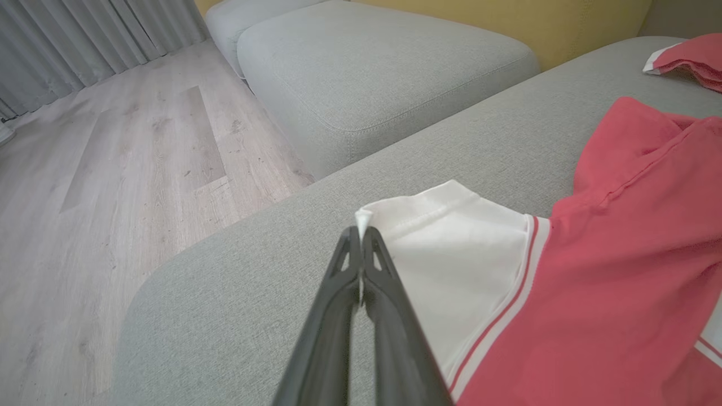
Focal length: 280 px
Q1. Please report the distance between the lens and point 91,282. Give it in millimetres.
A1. That's 826 millimetres.

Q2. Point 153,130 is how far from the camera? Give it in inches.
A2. About 58.3 inches.

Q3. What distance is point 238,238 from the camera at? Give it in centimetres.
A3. About 34.2 centimetres.

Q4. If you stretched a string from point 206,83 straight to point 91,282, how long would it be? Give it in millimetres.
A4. Just about 1512 millimetres.

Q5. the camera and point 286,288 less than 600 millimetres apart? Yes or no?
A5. Yes.

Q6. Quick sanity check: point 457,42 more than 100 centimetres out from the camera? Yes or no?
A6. No.

